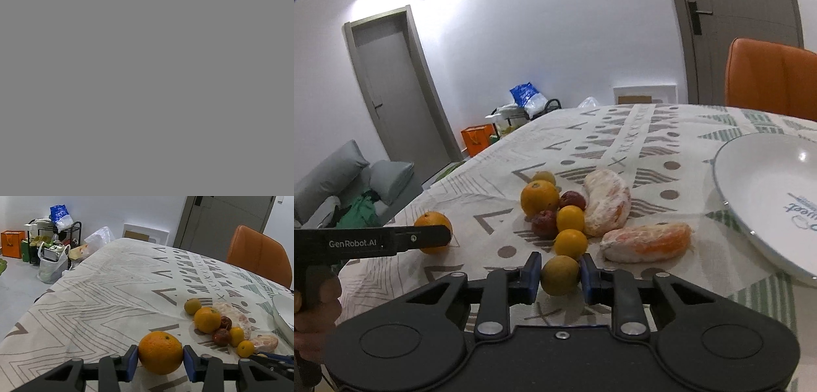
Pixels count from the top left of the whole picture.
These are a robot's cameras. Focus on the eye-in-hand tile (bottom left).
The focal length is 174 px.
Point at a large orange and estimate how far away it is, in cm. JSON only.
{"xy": [160, 353], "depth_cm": 13.4}
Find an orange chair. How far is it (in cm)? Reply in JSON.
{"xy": [260, 255], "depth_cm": 79.6}
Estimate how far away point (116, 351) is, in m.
0.178
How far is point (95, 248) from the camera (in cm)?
147.9
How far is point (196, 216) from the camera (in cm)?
150.7
